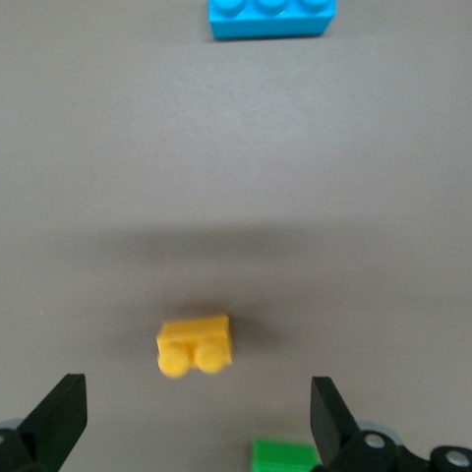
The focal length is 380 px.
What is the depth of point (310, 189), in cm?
34.1
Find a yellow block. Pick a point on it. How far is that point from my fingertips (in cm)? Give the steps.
Where the fingertips would meet: at (200, 384), depth ≈ 16.4 cm
Yellow block: at (194, 344), depth ≈ 33.5 cm
Forward = object depth - fingertip depth = 33.5 - 16.4 = 17.1 cm
Right of the fingertips ≈ -1.6 cm
Down from the fingertips ≈ 3.0 cm
Total distance = √(forward² + right² + down²) = √(17.1² + (-1.6)² + 3.0²) = 17.4 cm
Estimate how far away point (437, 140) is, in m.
0.33
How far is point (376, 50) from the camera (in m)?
0.32
